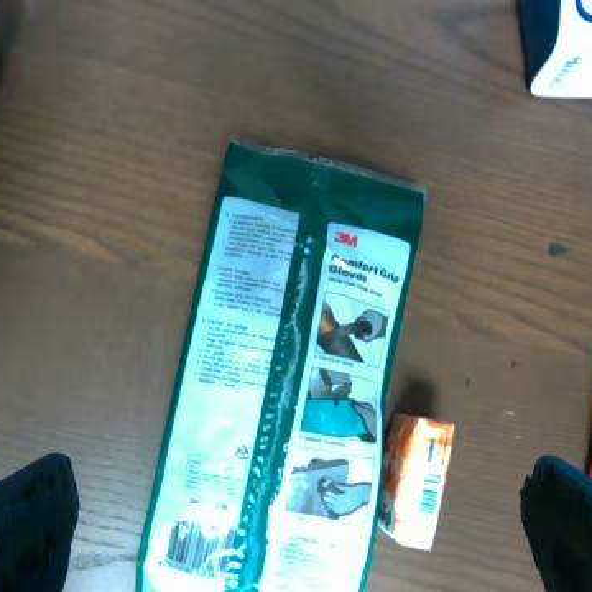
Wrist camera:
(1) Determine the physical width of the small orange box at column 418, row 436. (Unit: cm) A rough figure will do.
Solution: About 3 cm across.
